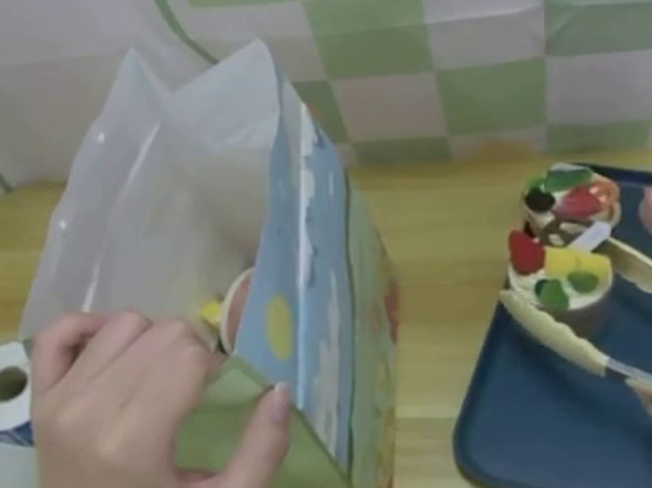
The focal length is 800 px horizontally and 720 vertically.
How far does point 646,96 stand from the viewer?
24.05 inches

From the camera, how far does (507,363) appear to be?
56.6 centimetres

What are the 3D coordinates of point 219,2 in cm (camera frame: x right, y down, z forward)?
(-7.6, -19.2, 56.6)

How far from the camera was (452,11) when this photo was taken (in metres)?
0.554

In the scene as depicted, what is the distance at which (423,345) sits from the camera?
1.902 feet

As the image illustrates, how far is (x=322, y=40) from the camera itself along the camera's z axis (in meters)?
0.589

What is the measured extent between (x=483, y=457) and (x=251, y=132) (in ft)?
0.896

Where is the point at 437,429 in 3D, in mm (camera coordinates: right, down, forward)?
(73, 134, 534)

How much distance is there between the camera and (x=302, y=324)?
1.215 ft

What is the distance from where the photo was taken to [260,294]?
32.4cm

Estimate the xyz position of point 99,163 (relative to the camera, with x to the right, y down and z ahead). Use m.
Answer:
(-0.116, -0.047, 0.420)

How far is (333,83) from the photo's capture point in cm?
63.0

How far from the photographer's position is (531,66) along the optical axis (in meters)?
0.594
